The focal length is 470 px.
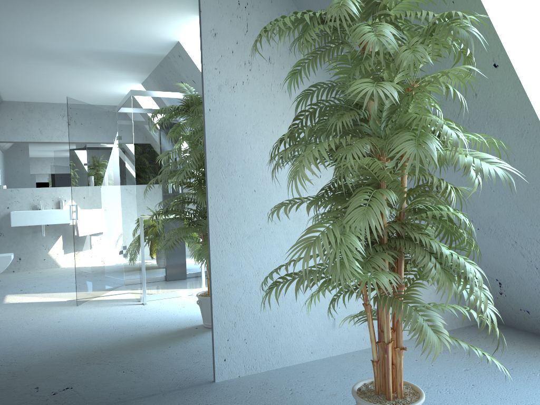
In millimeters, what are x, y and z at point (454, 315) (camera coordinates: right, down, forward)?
(1365, 838, 3464)

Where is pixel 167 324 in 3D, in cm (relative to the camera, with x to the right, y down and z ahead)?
(-56, 66, 255)

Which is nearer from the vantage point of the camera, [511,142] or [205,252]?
[511,142]

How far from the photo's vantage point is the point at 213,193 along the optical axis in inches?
104

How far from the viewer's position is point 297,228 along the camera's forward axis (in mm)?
2875

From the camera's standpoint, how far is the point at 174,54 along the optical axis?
8.36 feet

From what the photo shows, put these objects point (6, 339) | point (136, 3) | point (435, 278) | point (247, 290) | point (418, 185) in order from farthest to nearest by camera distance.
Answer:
1. point (247, 290)
2. point (136, 3)
3. point (6, 339)
4. point (418, 185)
5. point (435, 278)

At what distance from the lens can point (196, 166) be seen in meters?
2.61

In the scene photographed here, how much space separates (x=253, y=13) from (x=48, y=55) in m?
1.15

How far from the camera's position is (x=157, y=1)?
251 cm

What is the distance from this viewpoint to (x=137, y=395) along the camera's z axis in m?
2.48

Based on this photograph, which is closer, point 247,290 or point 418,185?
point 418,185

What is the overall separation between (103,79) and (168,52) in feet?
1.25

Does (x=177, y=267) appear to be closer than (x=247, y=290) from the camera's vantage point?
Yes

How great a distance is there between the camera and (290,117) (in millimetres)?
2846

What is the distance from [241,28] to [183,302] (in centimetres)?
159

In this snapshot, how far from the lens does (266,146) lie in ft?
9.11

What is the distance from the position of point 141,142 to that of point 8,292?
0.97 m

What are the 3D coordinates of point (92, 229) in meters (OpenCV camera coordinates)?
(-0.90, 0.14, 2.37)

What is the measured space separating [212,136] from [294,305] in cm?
113

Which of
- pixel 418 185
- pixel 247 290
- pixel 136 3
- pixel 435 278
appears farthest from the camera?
pixel 247 290

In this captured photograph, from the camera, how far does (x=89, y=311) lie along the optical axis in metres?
2.37

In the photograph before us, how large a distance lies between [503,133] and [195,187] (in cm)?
163
